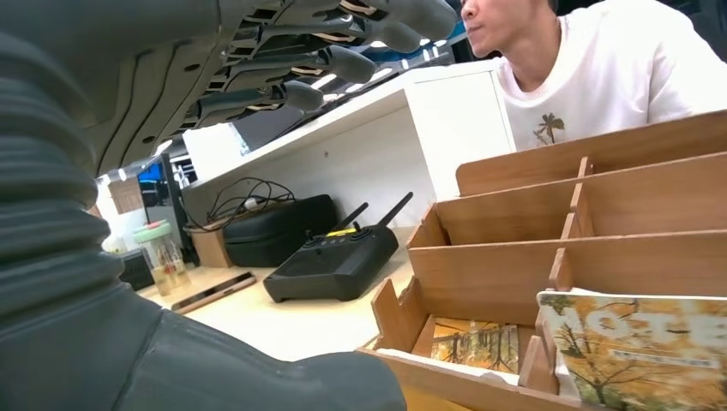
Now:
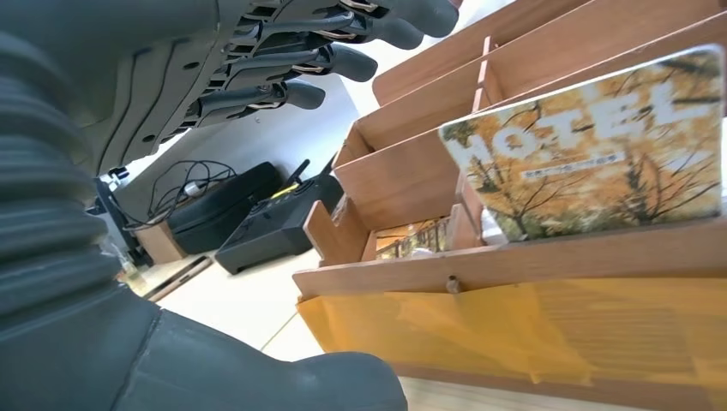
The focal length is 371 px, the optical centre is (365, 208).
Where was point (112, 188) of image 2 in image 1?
[181, 189]
